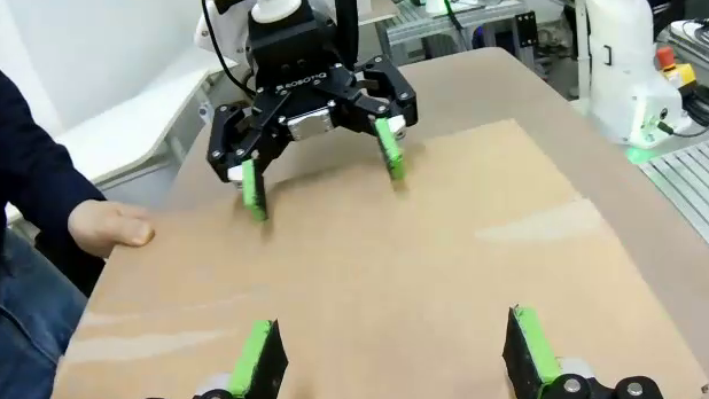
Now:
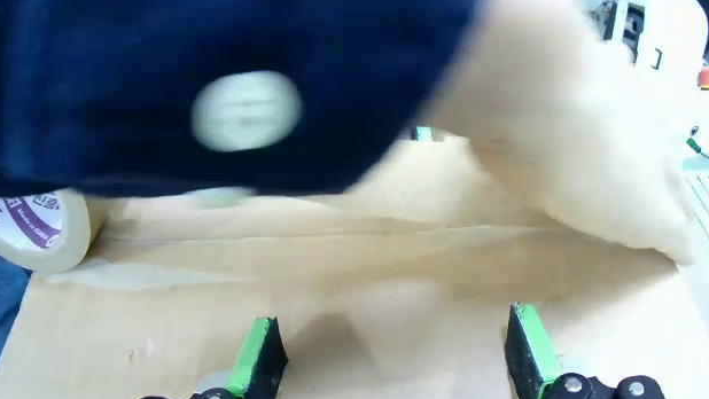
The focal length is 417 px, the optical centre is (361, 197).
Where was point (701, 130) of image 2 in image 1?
[670, 111]
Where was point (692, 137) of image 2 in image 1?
[662, 120]
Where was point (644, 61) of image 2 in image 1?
[597, 60]
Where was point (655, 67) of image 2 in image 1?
[608, 63]
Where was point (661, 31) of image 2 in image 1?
[605, 28]
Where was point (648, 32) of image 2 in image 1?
[595, 32]
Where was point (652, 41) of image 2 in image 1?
[599, 40]
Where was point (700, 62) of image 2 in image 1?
[652, 47]
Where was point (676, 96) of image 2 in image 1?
[636, 86]
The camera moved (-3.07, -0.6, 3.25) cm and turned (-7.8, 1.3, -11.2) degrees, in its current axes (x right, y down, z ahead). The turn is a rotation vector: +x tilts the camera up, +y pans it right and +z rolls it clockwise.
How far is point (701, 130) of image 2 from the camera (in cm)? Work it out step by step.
In image 1: (670, 111)
Lens distortion: too large to triangulate
Depth by eye ~ 54.1 cm
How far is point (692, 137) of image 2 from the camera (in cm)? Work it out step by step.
In image 1: (662, 120)
Lens distortion: too large to triangulate
Depth by eye ~ 54.6 cm
